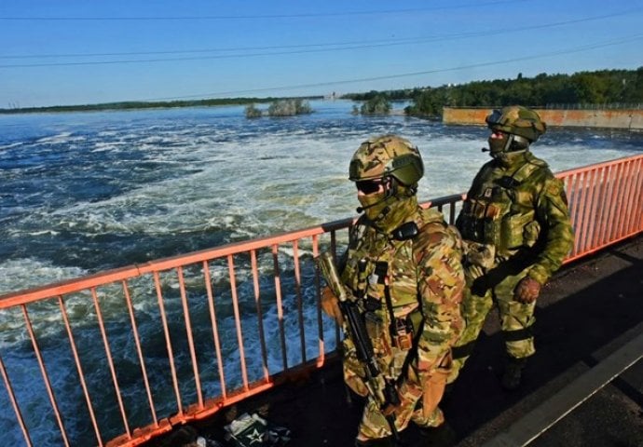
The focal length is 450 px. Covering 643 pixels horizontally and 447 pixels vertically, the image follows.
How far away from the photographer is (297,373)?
3.38 m

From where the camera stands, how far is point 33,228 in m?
14.2

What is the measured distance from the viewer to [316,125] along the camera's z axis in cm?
6294

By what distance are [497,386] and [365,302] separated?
1698mm

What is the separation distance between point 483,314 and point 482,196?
838 millimetres

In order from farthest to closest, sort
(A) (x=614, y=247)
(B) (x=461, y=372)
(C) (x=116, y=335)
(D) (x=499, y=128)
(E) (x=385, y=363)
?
(C) (x=116, y=335) → (A) (x=614, y=247) → (B) (x=461, y=372) → (D) (x=499, y=128) → (E) (x=385, y=363)

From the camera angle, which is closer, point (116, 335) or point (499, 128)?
point (499, 128)

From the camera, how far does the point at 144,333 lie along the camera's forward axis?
737cm

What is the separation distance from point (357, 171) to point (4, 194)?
23915 mm

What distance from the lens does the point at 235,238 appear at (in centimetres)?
1229

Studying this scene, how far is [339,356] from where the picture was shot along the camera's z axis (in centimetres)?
355

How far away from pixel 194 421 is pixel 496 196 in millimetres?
2459

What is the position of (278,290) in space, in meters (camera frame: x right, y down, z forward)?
(-0.31, 0.47, 3.19)

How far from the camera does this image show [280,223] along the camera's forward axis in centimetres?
1331

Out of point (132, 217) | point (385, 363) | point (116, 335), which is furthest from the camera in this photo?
point (132, 217)

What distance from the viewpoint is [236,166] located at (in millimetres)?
25062

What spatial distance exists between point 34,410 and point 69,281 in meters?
4.43

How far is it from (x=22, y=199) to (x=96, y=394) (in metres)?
16.7

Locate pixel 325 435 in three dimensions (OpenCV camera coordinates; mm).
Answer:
(26, 1335, 2852)

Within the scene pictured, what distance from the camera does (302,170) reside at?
22.6 meters

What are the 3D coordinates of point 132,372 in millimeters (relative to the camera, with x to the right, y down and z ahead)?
(-2693, 2121, 6461)

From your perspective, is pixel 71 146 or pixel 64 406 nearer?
pixel 64 406

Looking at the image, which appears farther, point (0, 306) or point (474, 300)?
point (474, 300)
